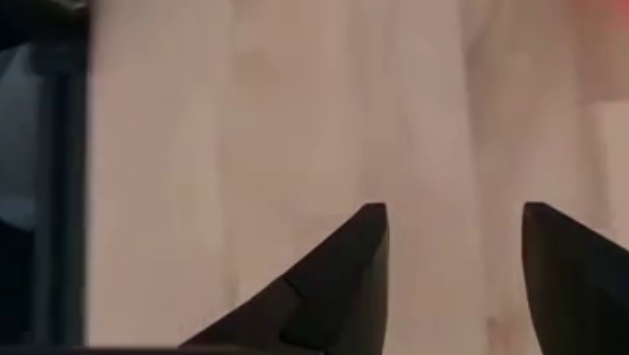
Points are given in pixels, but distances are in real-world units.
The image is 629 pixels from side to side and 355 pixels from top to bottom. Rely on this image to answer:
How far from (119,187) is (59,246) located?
0.030 meters

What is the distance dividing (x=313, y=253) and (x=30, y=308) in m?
0.187

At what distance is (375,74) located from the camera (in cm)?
22.6

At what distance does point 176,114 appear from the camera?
236 mm

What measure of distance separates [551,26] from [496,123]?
45 mm

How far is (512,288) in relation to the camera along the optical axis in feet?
0.703

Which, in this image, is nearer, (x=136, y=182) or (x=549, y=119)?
(x=549, y=119)

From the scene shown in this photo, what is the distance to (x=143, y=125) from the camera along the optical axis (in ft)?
0.777

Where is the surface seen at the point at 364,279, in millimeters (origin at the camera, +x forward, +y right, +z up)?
(76, 7, -13)

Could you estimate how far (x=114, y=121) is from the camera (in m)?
0.238

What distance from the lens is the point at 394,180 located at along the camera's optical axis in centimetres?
22.3

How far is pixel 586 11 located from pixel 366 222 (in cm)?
17.1

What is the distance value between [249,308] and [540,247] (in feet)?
0.158

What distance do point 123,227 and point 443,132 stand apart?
0.124m

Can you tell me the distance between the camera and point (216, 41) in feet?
0.773

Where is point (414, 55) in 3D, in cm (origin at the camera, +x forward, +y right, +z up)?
(22.4, 3.9, 4.7)

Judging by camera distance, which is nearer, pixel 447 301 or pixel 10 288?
pixel 447 301

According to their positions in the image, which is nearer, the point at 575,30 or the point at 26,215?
the point at 575,30

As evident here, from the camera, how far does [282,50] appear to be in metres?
0.232

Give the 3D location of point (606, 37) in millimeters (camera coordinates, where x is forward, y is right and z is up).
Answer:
(214, 114, 54)

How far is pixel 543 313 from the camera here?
92 millimetres
